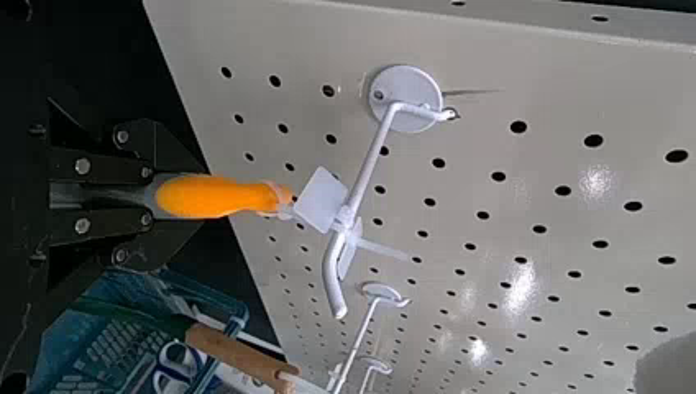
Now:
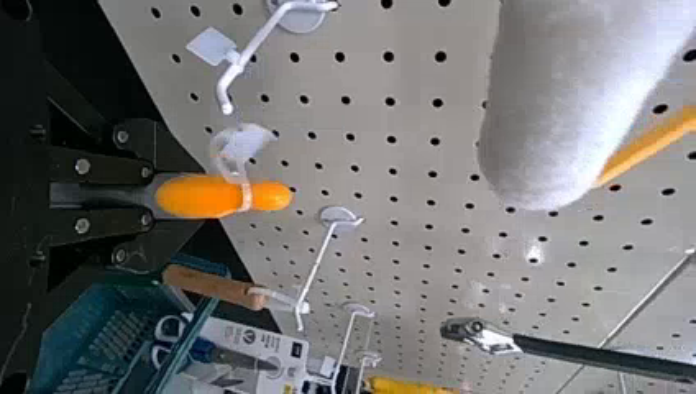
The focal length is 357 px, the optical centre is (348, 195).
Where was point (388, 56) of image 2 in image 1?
[498, 176]
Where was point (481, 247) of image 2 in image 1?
[534, 351]
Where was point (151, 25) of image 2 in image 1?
[220, 83]
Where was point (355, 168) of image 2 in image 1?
[417, 259]
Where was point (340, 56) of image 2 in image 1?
[439, 162]
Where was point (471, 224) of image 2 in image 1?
[531, 332]
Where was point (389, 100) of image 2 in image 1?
[482, 214]
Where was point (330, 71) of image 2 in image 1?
[422, 172]
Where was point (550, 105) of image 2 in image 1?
out of view
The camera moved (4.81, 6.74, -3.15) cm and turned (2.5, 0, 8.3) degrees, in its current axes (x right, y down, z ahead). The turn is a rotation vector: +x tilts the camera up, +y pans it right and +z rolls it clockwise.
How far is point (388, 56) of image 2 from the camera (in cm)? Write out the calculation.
In image 1: (498, 176)
Lens distortion: small
With the camera's turn undone = (498, 176) rotated by (-2.5, 0, -8.3) degrees = (494, 170)
Shift in y = 170 − 56 = 114 px
Pixels from centre = 170 − 195 = -25 px
Depth = (focal length × move down − pixels from centre × move ahead) ÷ shift = (357 × 6.74 − (-25) × (-3.15)) ÷ 114 = (2406.18 − 78.75) ÷ 114 = 2327.43 ÷ 114 = 20.4 cm
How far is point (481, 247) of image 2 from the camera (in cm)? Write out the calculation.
In image 1: (534, 351)
Lens distortion: small
With the camera's turn undone = (534, 351) rotated by (-2.5, 0, -8.3) degrees = (560, 341)
Shift in y = 341 − 247 = 94 px
Pixels from centre = 341 − 195 = 146 px
Depth = (focal length × move down − pixels from centre × move ahead) ÷ shift = (357 × 6.74 − 146 × (-3.15)) ÷ 94 = (2406.18 − (-459.9)) ÷ 94 = 2866.08 ÷ 94 = 30.5 cm
